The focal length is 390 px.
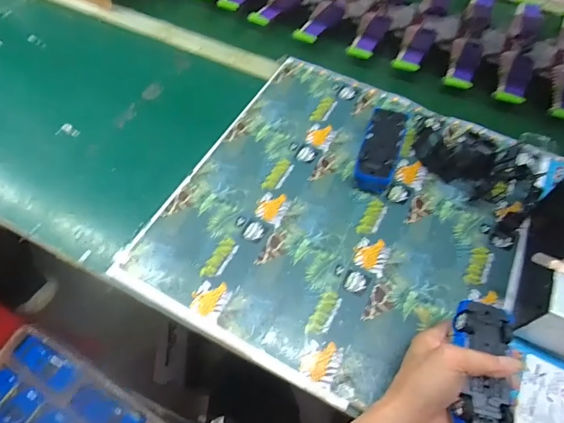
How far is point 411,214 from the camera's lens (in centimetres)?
52.0

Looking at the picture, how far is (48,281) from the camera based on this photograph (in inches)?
39.55

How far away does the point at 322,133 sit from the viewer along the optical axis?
593 millimetres

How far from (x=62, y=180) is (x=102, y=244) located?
0.409ft

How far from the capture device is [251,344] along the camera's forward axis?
42.8 centimetres

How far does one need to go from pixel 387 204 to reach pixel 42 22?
2.287ft

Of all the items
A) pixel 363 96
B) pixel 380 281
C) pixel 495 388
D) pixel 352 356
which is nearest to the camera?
pixel 495 388

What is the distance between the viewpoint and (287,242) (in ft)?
1.622

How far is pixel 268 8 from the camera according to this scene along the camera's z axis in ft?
2.425

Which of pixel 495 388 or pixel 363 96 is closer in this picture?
pixel 495 388

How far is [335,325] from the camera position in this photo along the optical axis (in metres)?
0.438

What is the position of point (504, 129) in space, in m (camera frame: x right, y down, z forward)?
(0.389, -0.143, 0.682)

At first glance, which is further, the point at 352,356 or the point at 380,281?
the point at 380,281

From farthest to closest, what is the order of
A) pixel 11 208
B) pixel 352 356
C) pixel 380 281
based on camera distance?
1. pixel 11 208
2. pixel 380 281
3. pixel 352 356

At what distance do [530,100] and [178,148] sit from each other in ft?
1.886

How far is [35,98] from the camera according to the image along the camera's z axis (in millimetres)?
616

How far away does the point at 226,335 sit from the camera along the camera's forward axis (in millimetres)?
431

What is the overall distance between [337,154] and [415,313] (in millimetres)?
246

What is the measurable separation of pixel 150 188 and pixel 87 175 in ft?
0.313

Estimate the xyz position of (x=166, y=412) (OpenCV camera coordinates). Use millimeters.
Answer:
(-224, 391, 757)

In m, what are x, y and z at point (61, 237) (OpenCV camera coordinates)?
(-0.276, 0.033, 0.493)

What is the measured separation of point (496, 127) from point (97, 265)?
0.680 meters
